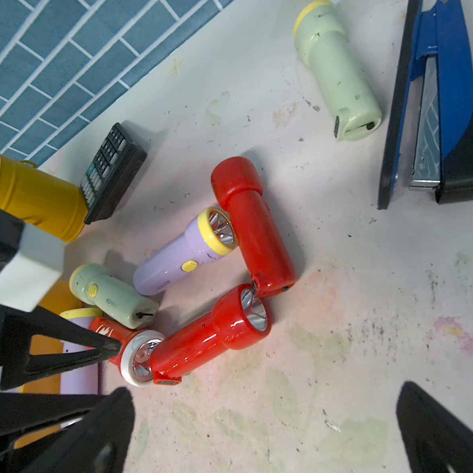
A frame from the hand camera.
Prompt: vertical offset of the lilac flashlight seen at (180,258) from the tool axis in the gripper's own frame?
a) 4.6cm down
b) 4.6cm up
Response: a) 4.6cm down

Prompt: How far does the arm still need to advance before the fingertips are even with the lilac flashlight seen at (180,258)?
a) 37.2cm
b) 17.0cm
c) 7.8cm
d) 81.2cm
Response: b) 17.0cm

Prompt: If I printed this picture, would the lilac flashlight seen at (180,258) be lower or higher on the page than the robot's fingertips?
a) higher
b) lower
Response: a) higher

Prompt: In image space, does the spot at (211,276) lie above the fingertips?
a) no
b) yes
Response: b) yes

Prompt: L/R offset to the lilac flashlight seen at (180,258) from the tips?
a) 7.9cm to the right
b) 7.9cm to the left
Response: b) 7.9cm to the left

